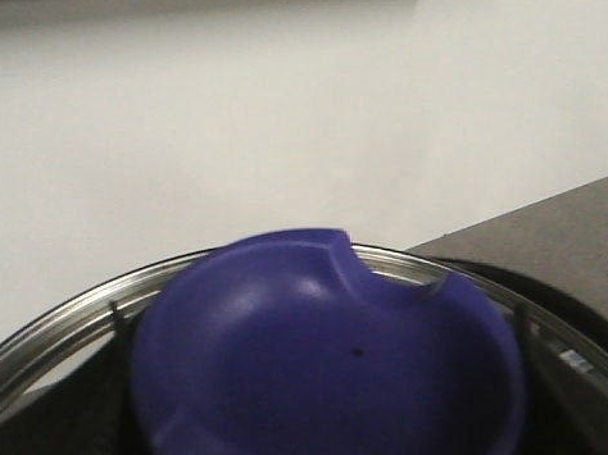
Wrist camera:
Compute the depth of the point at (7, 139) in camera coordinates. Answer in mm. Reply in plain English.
Looks like 394mm.

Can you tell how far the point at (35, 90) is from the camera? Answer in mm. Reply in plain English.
Roughly 390mm.

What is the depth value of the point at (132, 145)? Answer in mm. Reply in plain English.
The point at (132, 145) sits about 435mm away.

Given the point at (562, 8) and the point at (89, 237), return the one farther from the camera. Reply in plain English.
My answer is the point at (562, 8).

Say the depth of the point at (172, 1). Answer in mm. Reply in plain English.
That's 407mm.

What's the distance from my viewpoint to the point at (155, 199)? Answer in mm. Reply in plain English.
Around 461mm.

